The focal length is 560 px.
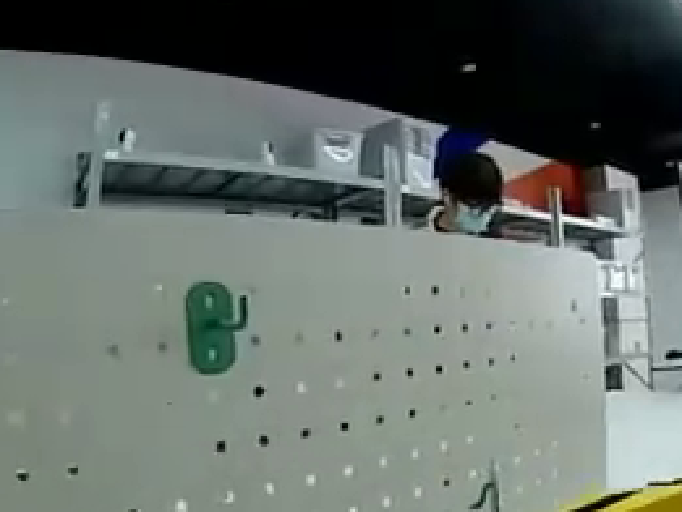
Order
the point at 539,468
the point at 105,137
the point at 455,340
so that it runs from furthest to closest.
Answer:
the point at 105,137, the point at 539,468, the point at 455,340

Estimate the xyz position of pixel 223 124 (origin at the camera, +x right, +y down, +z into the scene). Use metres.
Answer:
(-0.679, -0.737, 3.005)

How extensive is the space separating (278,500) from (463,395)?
0.152 meters

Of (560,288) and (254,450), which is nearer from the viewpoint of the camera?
(254,450)

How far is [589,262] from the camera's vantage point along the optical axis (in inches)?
18.78

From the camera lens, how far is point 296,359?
0.296 m

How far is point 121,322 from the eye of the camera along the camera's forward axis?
0.246 metres

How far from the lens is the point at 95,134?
2065 millimetres

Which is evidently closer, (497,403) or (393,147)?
(497,403)

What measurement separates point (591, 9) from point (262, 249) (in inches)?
127.96

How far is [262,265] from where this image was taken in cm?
29.2

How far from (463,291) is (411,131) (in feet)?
9.197

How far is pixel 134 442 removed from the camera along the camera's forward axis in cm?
24.0

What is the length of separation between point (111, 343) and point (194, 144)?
9.220ft

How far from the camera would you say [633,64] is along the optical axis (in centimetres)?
333.9

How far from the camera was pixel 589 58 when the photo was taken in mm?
3320

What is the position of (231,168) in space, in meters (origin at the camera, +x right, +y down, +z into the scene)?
(-0.514, -0.403, 2.498)
